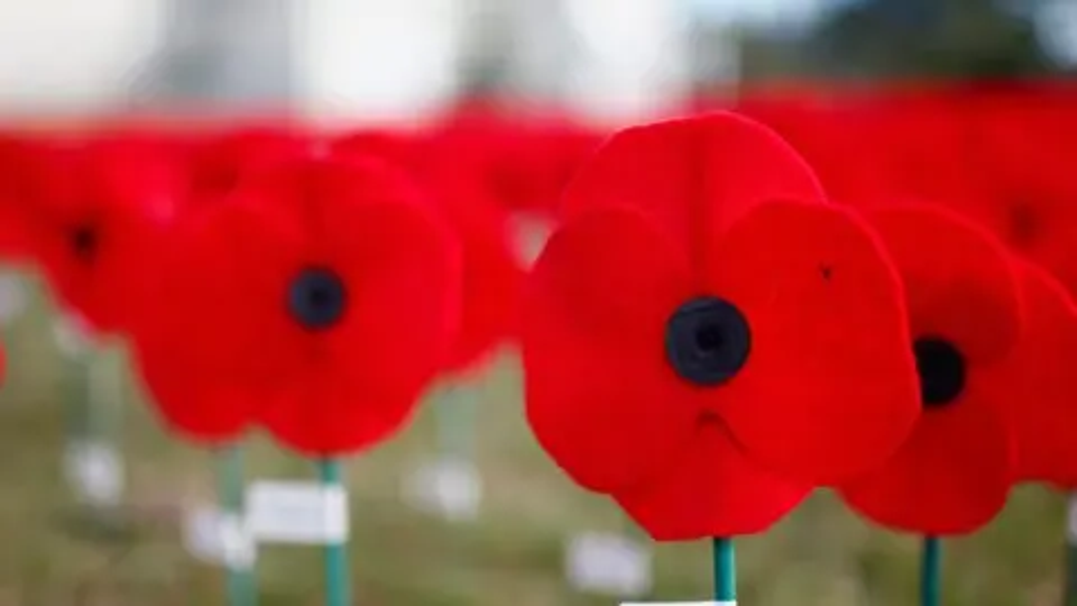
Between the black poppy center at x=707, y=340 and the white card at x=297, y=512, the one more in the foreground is the black poppy center.
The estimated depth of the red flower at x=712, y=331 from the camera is 51.5cm.
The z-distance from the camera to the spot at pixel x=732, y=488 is 51.6cm.
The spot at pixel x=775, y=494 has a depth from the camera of 51.7cm.
